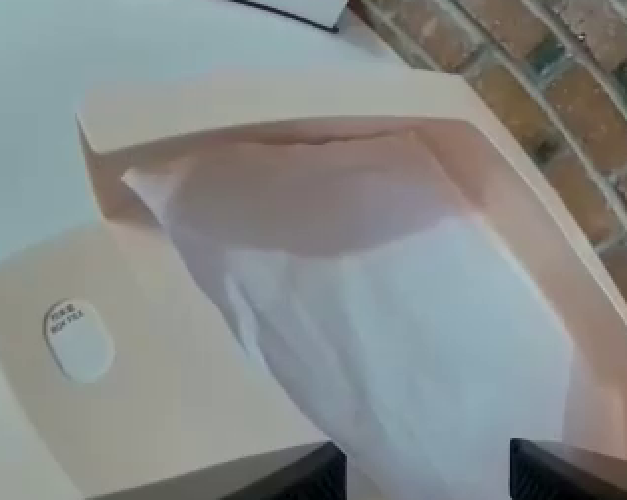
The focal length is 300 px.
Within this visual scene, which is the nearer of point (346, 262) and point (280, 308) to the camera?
point (280, 308)

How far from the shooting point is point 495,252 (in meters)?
0.208

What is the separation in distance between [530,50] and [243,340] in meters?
0.363

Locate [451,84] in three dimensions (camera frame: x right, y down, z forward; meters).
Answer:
(0.092, -0.128, 0.199)

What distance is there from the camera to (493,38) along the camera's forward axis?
262 mm

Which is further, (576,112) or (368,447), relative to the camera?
(576,112)

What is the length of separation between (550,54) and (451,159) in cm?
18.8

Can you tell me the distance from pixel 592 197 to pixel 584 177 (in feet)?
0.081

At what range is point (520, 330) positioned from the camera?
17.7cm

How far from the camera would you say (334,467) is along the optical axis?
7.9 cm

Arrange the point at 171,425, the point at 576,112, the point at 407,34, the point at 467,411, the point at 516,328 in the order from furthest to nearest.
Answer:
the point at 407,34 > the point at 576,112 > the point at 516,328 > the point at 467,411 > the point at 171,425

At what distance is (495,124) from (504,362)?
0.181m

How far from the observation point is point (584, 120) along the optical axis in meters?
0.218

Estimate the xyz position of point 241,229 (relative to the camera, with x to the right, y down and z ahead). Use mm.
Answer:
(-34, -10, 149)

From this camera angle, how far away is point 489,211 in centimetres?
21.4

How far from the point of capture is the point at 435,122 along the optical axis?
0.165 metres

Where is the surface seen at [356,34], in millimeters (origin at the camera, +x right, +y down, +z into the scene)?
(32, -258, 335)

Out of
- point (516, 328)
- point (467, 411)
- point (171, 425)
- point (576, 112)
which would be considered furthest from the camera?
point (576, 112)

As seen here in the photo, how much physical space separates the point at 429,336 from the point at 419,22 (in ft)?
1.216

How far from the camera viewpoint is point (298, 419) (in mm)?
115

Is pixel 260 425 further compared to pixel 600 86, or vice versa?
pixel 600 86

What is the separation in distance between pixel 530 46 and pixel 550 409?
354 mm

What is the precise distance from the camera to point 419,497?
4.12 inches
